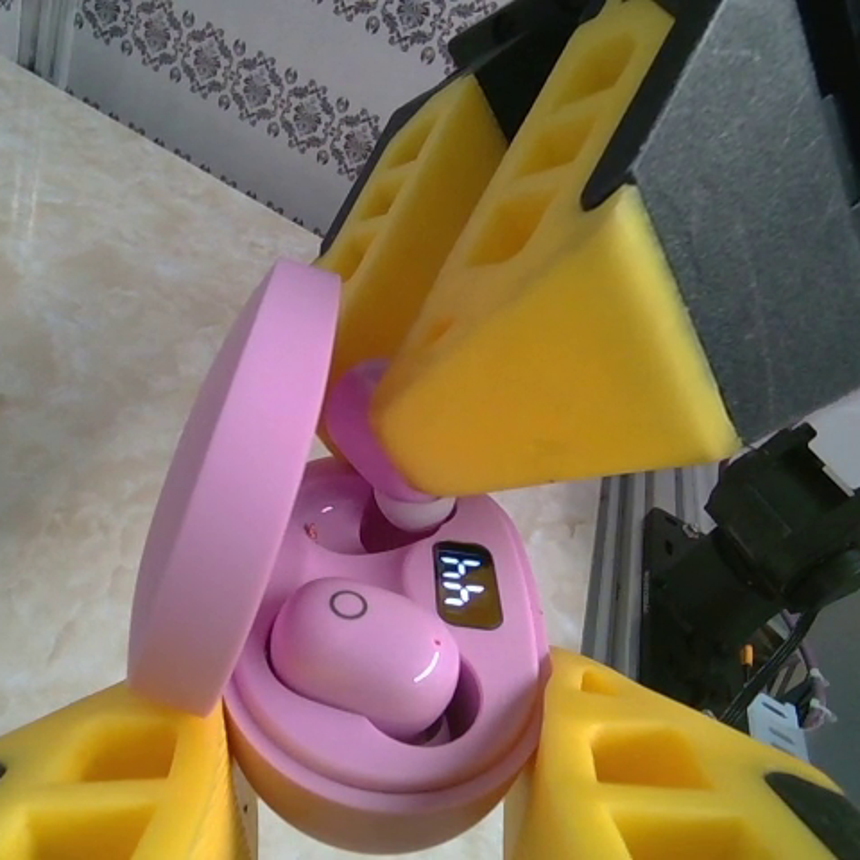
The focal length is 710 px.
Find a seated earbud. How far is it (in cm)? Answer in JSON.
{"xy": [361, 654], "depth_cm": 7.4}
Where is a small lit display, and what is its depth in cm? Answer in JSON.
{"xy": [466, 586], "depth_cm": 9.1}
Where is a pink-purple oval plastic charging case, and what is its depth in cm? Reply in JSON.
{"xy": [389, 810], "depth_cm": 6.8}
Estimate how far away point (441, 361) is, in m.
0.081
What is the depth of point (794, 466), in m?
0.396
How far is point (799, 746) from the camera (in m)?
0.439
